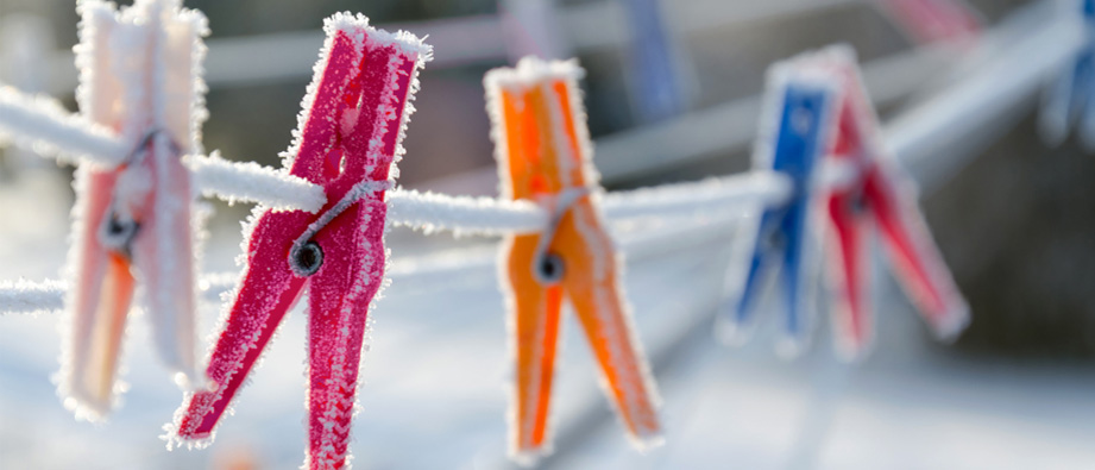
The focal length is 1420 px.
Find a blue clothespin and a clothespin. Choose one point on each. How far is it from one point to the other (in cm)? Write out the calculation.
Blue clothespin: pixel (791, 217), depth ≈ 33.5 cm
Clothespin: pixel (559, 254), depth ≈ 26.3 cm
Difference across the image ≈ 5.6 cm
Depth difference = 33.5 − 26.3 = 7.2 cm
Straight-line distance = √(difference across the image² + depth difference²) = √(5.6² + 7.2²) = 9.1 cm
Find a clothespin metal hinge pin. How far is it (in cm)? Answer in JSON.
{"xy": [545, 257], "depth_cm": 26.2}
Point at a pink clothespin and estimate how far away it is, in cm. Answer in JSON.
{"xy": [879, 211], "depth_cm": 37.2}
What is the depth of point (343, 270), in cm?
21.2
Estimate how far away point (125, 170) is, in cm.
19.4
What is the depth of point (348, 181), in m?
0.214
